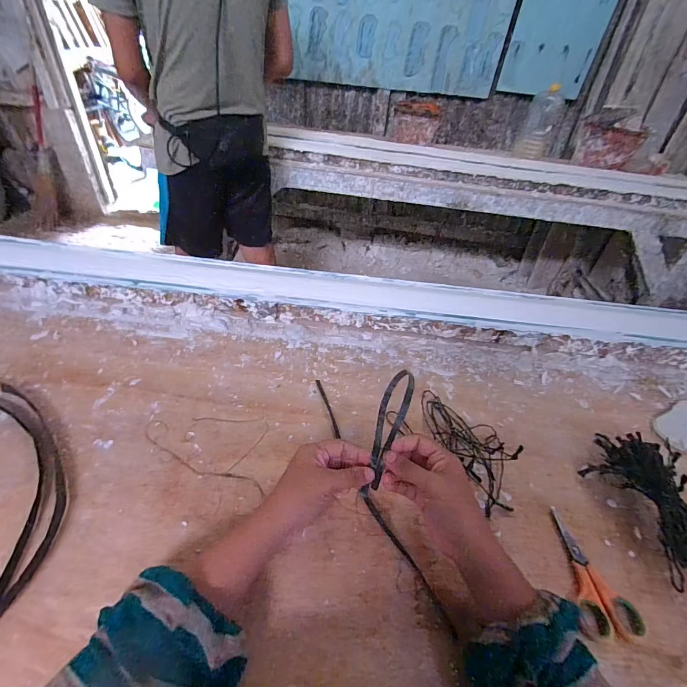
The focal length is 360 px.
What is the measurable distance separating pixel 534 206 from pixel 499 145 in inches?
38.73

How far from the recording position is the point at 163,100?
90.7 centimetres

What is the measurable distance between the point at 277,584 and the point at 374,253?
2.24 meters

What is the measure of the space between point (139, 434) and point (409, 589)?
0.35 m

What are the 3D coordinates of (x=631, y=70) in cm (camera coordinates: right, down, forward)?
(135.0, -128.7, 167.1)

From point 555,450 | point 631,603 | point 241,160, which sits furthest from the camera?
point 241,160

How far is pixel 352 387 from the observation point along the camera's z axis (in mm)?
538

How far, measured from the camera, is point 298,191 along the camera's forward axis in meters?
2.25

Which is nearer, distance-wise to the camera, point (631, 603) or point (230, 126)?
point (631, 603)

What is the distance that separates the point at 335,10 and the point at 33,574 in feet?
7.56

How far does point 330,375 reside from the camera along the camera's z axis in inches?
21.60

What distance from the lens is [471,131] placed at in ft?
6.64

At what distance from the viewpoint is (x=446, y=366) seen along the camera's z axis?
1.931 feet

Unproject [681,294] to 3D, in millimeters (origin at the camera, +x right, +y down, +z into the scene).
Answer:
(1659, -247, 1820)

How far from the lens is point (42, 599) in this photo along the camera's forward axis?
1.055 feet

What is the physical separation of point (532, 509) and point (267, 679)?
1.052 feet

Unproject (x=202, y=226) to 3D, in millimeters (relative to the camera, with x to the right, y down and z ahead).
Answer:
(-454, -379, 1123)

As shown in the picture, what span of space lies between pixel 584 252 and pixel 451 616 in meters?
2.29

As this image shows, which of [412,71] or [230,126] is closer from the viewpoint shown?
[230,126]

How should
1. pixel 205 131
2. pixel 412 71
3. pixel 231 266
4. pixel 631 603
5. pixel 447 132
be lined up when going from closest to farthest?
pixel 631 603 < pixel 231 266 < pixel 205 131 < pixel 412 71 < pixel 447 132

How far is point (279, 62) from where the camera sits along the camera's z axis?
102.9cm

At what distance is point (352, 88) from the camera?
1921mm

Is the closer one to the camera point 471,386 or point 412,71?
point 471,386
